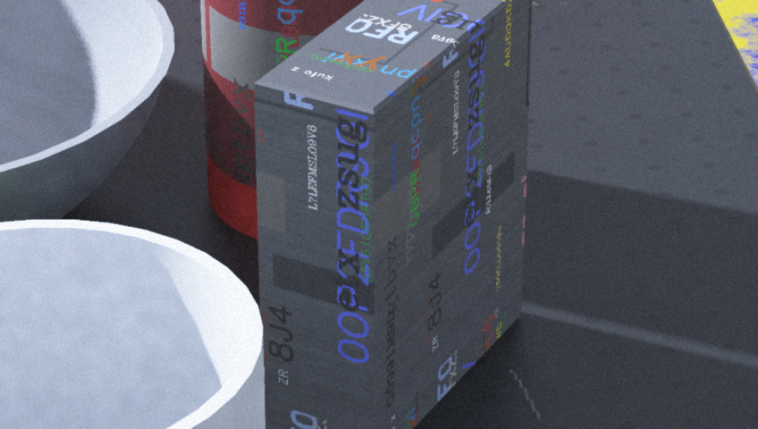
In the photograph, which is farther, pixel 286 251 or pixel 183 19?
pixel 183 19

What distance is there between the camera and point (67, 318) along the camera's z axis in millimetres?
484

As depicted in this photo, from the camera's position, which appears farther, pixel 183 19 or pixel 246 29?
pixel 183 19

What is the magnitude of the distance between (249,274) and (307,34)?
64 mm

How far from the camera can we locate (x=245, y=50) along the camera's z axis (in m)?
0.604

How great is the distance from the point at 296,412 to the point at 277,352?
0.015 metres

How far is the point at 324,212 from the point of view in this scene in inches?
20.23

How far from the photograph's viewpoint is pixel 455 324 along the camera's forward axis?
561 millimetres

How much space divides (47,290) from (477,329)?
0.129 metres

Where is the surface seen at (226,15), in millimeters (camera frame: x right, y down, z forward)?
(-38, -50, 605)

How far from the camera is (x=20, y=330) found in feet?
1.591

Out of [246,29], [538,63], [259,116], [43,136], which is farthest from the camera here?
[538,63]

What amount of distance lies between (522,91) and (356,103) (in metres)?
0.075

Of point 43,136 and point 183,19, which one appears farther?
point 183,19

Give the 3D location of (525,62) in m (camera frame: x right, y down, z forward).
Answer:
(0.034, -0.035, 0.560)

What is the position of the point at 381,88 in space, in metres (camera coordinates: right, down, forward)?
(0.000, -0.026, 0.505)

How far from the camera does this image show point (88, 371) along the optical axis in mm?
490

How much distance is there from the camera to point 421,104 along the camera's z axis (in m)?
0.515

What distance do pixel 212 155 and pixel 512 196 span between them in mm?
98

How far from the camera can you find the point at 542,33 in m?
0.738

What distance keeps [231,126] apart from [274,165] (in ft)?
0.348

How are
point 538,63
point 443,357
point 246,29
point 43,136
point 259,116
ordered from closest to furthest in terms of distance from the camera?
point 259,116 → point 443,357 → point 246,29 → point 43,136 → point 538,63

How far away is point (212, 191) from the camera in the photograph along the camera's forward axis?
2.104 feet
